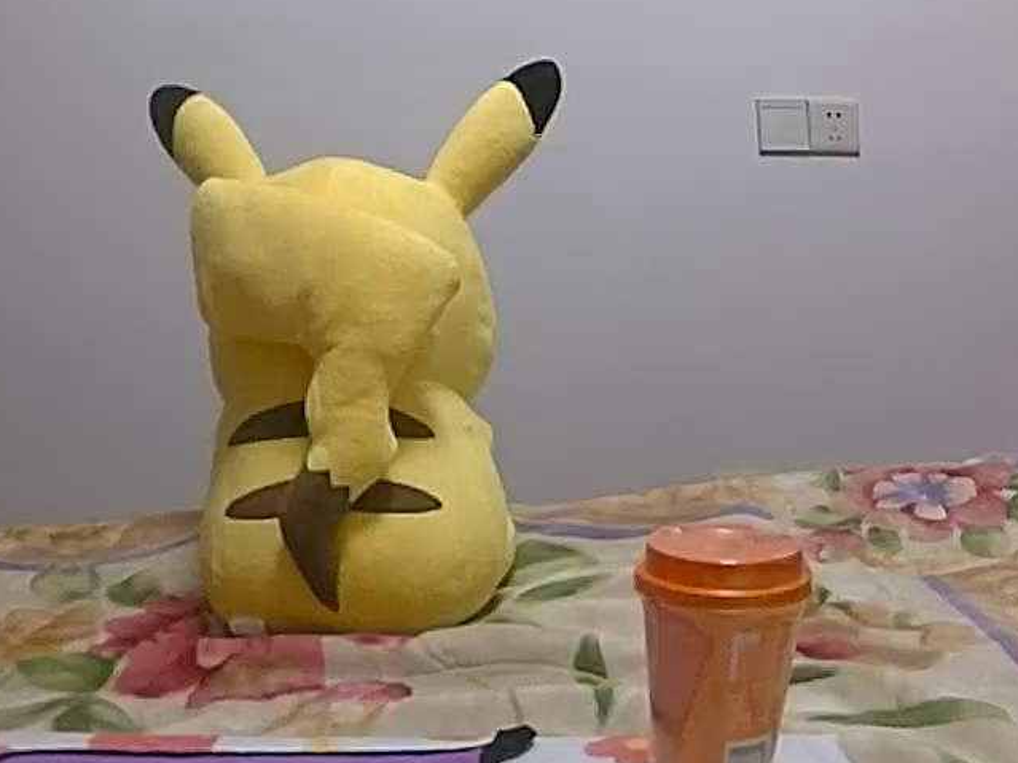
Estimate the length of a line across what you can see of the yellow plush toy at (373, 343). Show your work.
Actual span: about 34.1 cm
Edge pixels: (360, 163), (394, 632)
Span in pixels = sqrt((394 - 360)^2 + (632 - 163)^2) = 470 px
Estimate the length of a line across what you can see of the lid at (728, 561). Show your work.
Actual span: about 7.0 cm
Edge pixels: (644, 561), (805, 561)
Span in pixels = 805 - 644 = 161 px
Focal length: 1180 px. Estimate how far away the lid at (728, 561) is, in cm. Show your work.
Distance = focal length * actual span / span in pixels = 1180 * 7.0 / 161 = 51.3 cm
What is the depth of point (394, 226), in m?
0.787
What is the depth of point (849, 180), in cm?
166.2
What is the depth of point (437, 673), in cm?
75.2
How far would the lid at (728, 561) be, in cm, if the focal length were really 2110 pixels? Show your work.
Distance = focal length * actual span / span in pixels = 2110 * 7.0 / 161 = 91.7 cm
